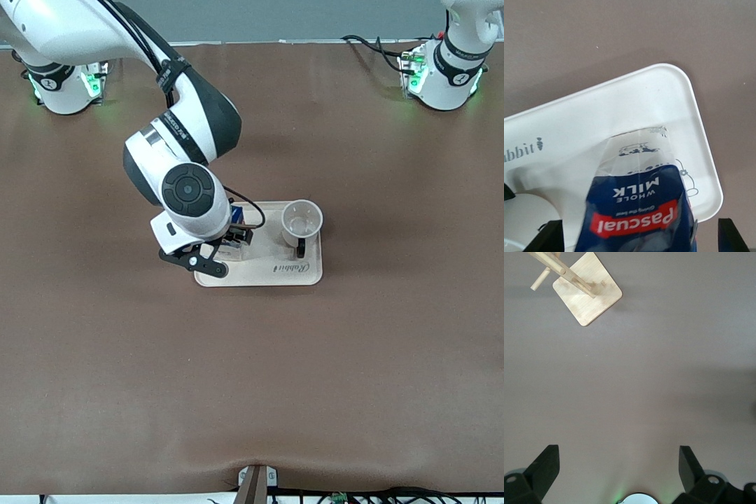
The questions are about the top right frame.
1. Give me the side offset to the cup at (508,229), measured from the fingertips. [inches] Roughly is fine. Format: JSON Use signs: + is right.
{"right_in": -6}
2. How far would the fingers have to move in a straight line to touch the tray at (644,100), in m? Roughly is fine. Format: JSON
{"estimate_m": 0.16}
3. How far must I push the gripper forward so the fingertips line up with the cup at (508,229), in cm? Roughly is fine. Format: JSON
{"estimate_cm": 10}
